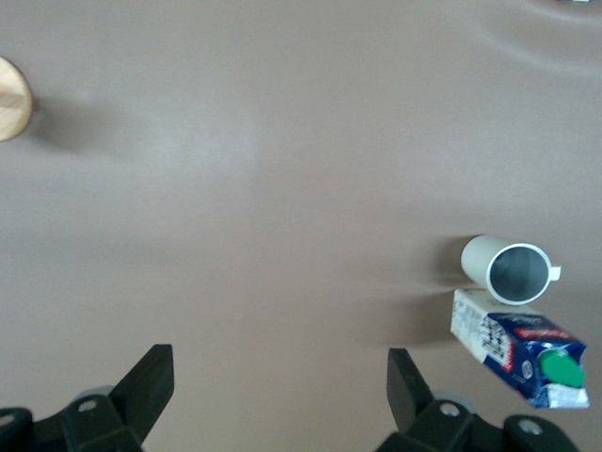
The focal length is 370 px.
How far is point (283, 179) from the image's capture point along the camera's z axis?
56.5 centimetres

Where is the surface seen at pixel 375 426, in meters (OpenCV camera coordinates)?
(0.123, 0.334, 0.618)

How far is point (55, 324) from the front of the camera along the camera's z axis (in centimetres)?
61.3

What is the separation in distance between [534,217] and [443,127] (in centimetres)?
20.0

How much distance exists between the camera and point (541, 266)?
489mm

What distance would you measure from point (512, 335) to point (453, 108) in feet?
1.074

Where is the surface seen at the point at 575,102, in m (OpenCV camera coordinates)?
(0.401, -0.189, 0.535)

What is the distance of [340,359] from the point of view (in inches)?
23.74

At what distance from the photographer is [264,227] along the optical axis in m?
0.576

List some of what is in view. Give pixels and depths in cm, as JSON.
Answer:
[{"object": "cup", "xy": [508, 270], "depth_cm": 55.6}, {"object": "milk", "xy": [522, 350], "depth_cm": 40.2}]

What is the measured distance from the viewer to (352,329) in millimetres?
595

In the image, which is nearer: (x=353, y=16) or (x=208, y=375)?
(x=353, y=16)

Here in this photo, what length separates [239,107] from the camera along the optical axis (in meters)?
0.552

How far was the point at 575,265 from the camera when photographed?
56.8 centimetres

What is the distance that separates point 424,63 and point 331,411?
574 mm

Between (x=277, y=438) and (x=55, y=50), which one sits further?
(x=277, y=438)

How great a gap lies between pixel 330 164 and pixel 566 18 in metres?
0.394
